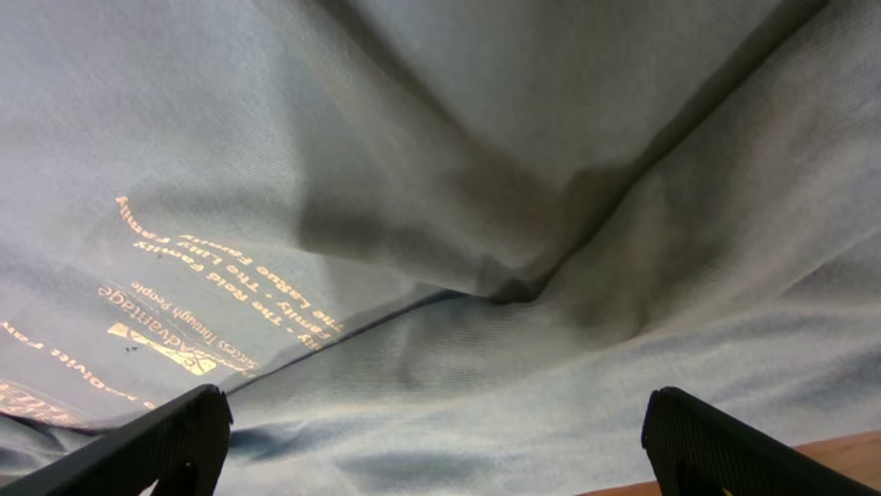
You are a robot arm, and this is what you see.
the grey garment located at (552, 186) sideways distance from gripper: 0.03 metres right
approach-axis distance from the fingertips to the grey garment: 0.03 metres
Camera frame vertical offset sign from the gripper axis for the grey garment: up
